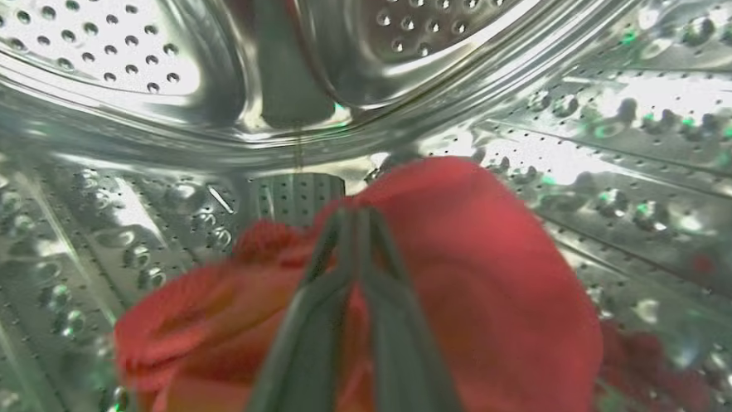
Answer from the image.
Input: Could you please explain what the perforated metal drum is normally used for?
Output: It is normally used to hold and tumble laundry inside a washing machine or dryer.
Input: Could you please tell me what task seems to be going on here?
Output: Handling laundry with a gripper
Input: Depth to the surface at x=128, y=250, please. A rough figure will do.
Output: Approximately 23 cm.
Input: The steel drum at x=41, y=32: how much farther than the surface at x=7, y=328? A rough figure will do.
Output: About 4 cm further away.
Input: Which is the more distant of the surface at x=42, y=191 and the surface at x=697, y=378?
Output: I think the surface at x=42, y=191.
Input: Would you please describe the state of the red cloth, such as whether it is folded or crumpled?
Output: Crumpled in a loose heap
Input: How far from the steel drum at x=41, y=32 is the surface at x=661, y=376? A rough figure will do.
Output: Around 34 cm.
